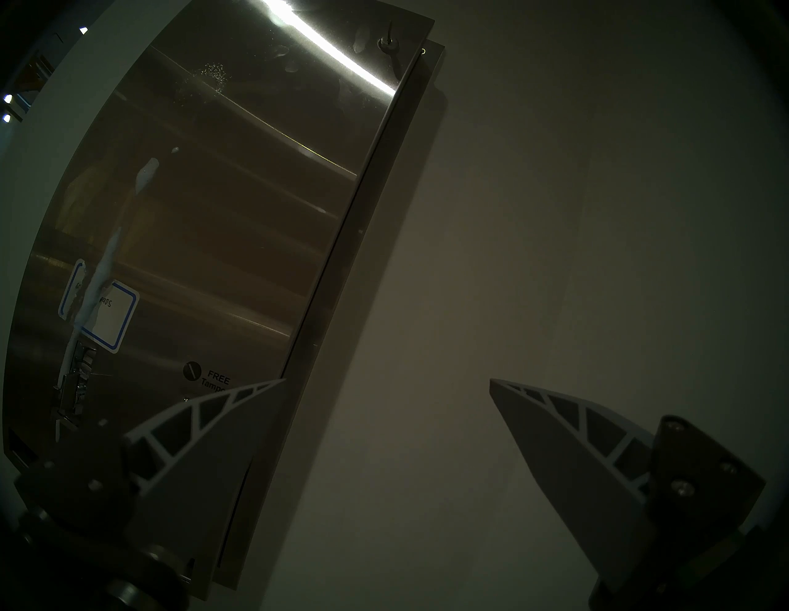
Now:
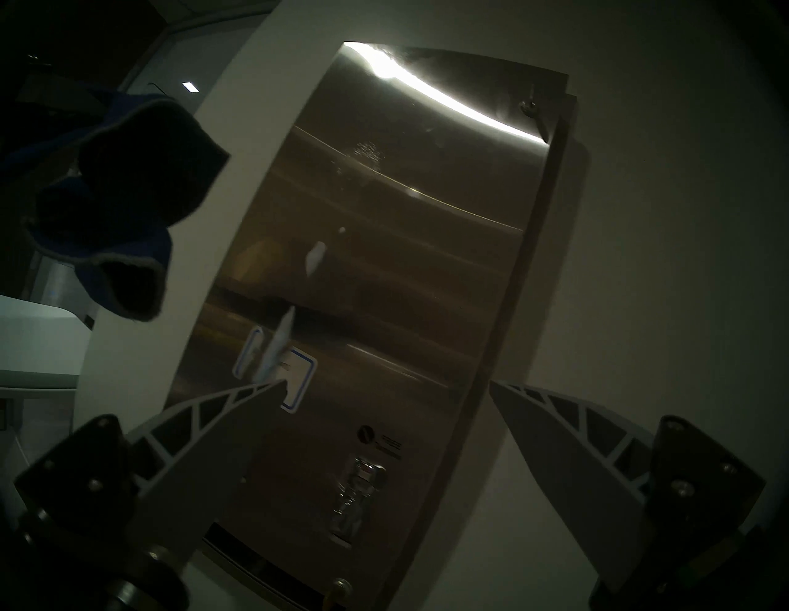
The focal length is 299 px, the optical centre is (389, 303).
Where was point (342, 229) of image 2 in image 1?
[175, 149]
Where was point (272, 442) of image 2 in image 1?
[98, 385]
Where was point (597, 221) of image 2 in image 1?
[445, 167]
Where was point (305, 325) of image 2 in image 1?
[128, 255]
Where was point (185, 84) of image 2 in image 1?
[82, 24]
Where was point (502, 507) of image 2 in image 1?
[344, 440]
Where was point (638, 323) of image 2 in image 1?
[475, 265]
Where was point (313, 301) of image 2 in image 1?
[137, 229]
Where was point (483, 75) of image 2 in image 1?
[348, 10]
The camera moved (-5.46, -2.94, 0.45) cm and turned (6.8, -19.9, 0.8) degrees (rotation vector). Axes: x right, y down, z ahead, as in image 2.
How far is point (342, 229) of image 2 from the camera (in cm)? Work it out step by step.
Match in image 1: (175, 149)
Lens distortion: too large to triangulate
Depth ≈ 31.1 cm
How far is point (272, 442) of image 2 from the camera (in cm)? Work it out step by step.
Match in image 1: (98, 385)
Lens distortion: too large to triangulate
Depth ≈ 28.2 cm
